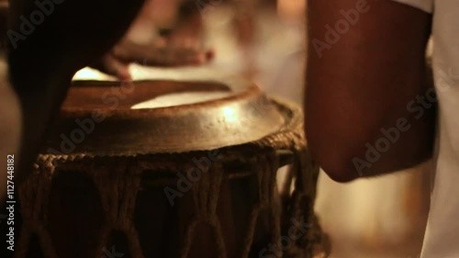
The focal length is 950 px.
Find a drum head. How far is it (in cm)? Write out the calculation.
Position in the image: (162, 114)
Endpoints: (55, 121), (274, 106)
Size in pixels = √((274 - 55)² + (121 - 106)²) = 220 px
True size ≈ 26.0 cm
Distance from the camera = focal length · true size / size in pixels = 950 · 26.0 / 220 = 112.3 cm
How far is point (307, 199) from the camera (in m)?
1.214
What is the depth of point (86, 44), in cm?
92.2
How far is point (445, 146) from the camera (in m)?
0.933
